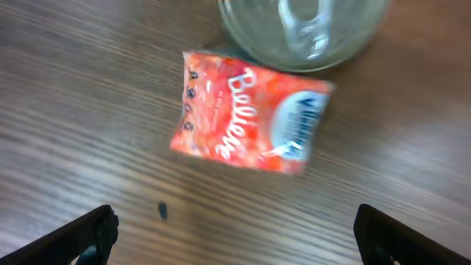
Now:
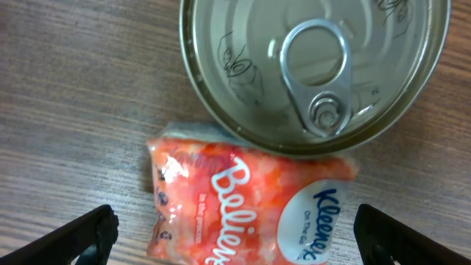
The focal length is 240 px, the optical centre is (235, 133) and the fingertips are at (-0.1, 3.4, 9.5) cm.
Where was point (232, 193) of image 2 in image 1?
[242, 93]
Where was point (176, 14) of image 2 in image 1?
out of view
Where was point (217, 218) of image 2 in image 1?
[229, 111]
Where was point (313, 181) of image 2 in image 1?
[299, 91]
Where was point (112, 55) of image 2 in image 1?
out of view
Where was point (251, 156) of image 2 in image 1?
[257, 68]
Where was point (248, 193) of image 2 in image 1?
[253, 94]
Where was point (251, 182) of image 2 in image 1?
[256, 86]
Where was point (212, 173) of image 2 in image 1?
[229, 76]
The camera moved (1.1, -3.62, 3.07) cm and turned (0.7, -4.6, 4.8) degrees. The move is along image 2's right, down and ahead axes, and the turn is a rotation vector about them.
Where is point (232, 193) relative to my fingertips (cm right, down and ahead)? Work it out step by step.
In image 1: (242, 93)
Lens distortion: small
Without the rotation = (242, 93) rotated by (-0.7, 4.6, -4.8) degrees = (258, 95)
Shift in y = 95 − 193 = -98 px
Pixels from centre = 95 − 133 = -38 px
Depth = (focal length × move down − pixels from centre × move ahead) ÷ shift = (240 × (-3.62) − (-38) × 3.07) ÷ (-98) = (-868.8 − (-116.66)) ÷ (-98) = -752.14 ÷ (-98) = 7.7 cm
Right of the camera = (x − centre x) × depth ÷ focal length = (232 − 235) × 7.7 ÷ 240 = -0.1 cm
Down from the camera = (y − centre y) × depth ÷ focal length = (193 − 133) × 7.7 ÷ 240 = 1.9 cm
From the fingertips = (right, down, depth) − fingertips = (-0.1, 1.9, 7.7) − (-0.1, 3.4, 9.5) = (0.0, -1.5, -1.8) cm
Between the fingers? no
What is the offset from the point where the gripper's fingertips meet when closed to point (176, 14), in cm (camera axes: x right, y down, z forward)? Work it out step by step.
In image 1: out of view, so can't triangulate
Depth by eye ≈ 9.6 cm
Right of the camera = (x − centre x) × depth ÷ focal length = (176 − 235) × 9.6 ÷ 240 = -2.4 cm
Down from the camera = (y − centre y) × depth ÷ focal length = (14 − 133) × 9.6 ÷ 240 = -4.8 cm
From the fingertips = (right, down, depth) − fingertips = (-2.4, -4.8, 9.6) − (-0.1, 3.4, 9.5) = (-2.3, -8.2, 0.1) cm
Between the fingers? no
